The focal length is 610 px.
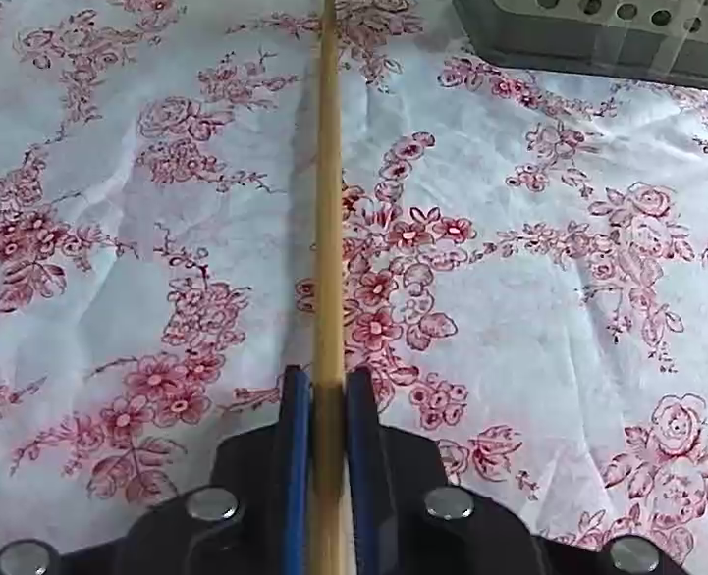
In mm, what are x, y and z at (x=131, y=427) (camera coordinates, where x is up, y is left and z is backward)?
(-31, 47, -121)

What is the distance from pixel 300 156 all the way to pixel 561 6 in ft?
0.38

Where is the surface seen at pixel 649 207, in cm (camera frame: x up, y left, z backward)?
(2.5, -9.7, -17.9)

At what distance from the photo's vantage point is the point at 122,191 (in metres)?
0.16

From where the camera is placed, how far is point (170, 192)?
15.9cm

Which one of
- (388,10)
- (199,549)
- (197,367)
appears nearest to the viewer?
(199,549)

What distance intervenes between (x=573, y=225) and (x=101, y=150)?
0.14m

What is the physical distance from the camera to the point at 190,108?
0.593 feet

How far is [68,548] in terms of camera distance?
0.342ft

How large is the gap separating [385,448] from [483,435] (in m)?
0.04

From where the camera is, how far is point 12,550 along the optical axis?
0.215 feet

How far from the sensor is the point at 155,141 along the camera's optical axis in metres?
0.17

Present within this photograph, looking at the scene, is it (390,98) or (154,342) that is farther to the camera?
(390,98)

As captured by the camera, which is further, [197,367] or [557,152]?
[557,152]

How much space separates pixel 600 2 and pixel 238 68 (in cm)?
13.8

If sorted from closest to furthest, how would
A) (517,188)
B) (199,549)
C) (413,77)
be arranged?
(199,549) < (517,188) < (413,77)

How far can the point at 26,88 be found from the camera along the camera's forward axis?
0.18 m

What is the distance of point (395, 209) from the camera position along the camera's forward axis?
16.5 cm

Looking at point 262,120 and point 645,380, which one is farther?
point 262,120

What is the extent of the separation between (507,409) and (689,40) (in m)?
0.19

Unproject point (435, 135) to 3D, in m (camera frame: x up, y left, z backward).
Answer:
(0.048, -0.026, -0.186)

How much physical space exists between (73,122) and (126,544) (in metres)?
0.15

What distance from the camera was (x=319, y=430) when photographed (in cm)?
11.7
